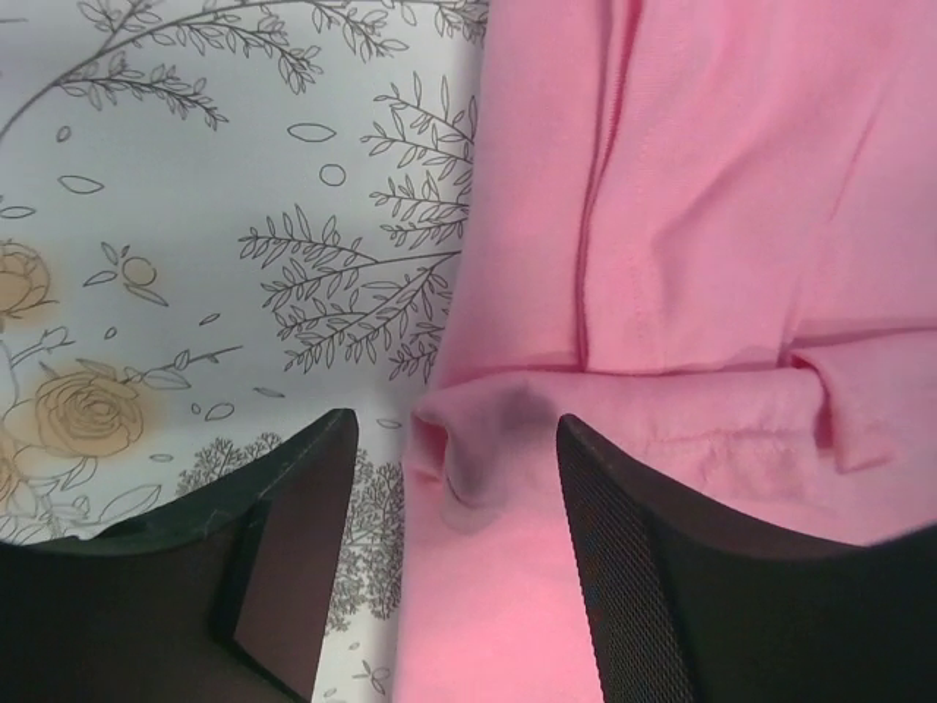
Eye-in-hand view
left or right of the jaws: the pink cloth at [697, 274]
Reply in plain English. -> From the hand's current position, the pink cloth is to the right.
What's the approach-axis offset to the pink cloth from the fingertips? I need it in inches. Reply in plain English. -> Moving straight along its axis, the tool tip reaches the level of the pink cloth after 1.6 in.
